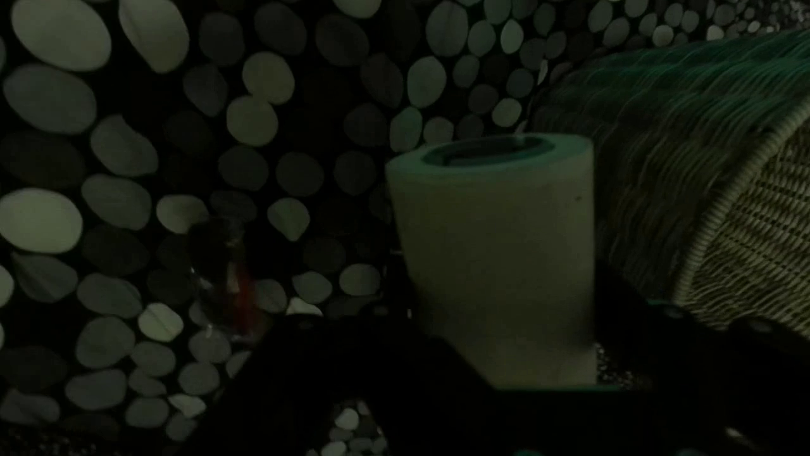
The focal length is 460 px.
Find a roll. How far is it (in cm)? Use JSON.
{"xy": [493, 194], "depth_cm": 12.0}
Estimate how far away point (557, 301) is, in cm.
13.6
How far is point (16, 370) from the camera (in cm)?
42.8
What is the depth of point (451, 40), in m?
0.40
